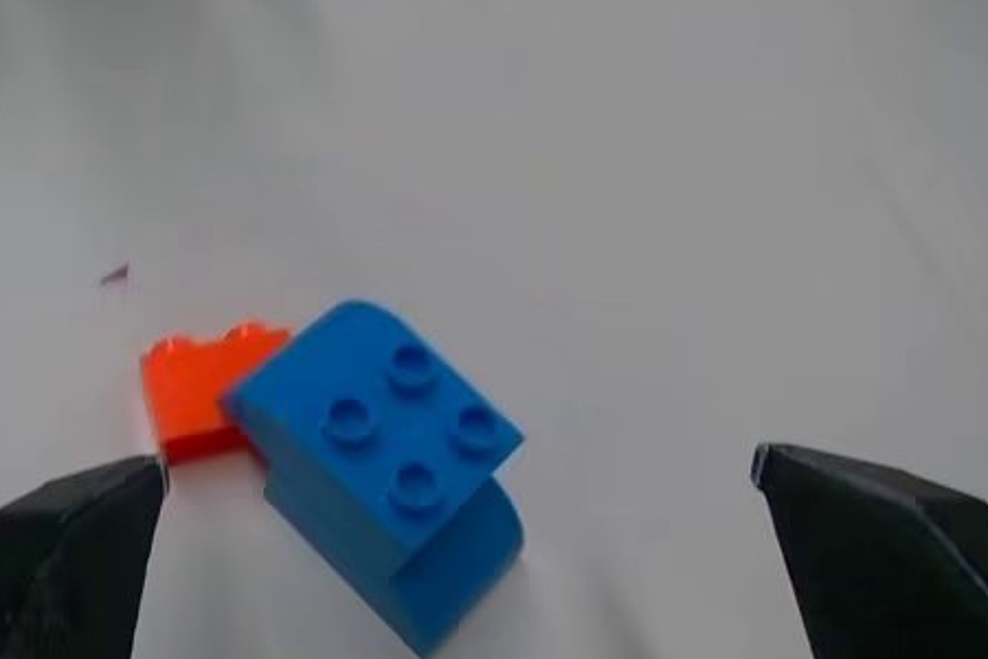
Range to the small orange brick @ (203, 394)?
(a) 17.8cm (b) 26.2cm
a
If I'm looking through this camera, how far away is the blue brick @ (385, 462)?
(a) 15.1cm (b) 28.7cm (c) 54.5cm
a
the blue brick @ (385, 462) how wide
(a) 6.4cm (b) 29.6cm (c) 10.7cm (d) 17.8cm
a
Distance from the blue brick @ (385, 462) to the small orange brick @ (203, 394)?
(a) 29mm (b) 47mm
b
